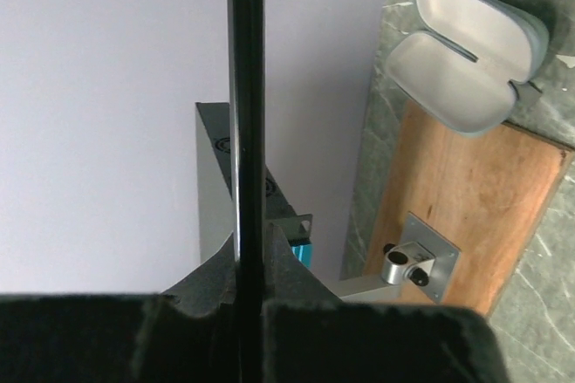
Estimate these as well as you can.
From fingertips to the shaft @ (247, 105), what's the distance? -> 8.1 cm
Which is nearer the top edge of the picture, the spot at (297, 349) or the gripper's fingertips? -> the gripper's fingertips
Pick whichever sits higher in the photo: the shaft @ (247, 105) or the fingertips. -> the shaft @ (247, 105)
